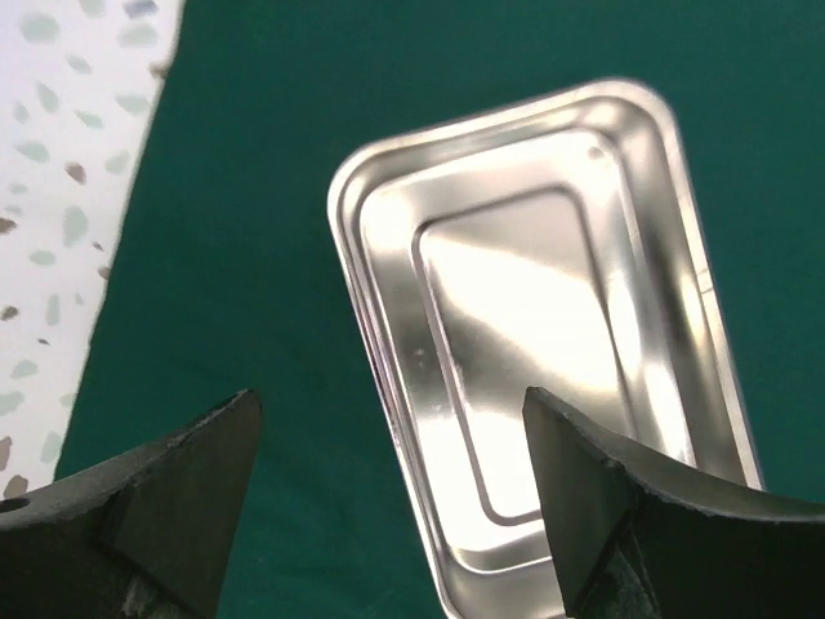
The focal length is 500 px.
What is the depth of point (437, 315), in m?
0.271
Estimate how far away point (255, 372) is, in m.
0.271
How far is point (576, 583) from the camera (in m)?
0.104
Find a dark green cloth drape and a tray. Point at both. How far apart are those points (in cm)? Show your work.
Dark green cloth drape: pixel (227, 299), depth ≈ 26.8 cm
Tray: pixel (520, 241), depth ≈ 26.9 cm
Offset in the image plane ≈ 16.0 cm
Depth offset = 26.9 − 26.8 = 0.1 cm
Total distance = √(offset in the image plane² + depth offset²) = √(16.0² + 0.1²) = 16.0 cm
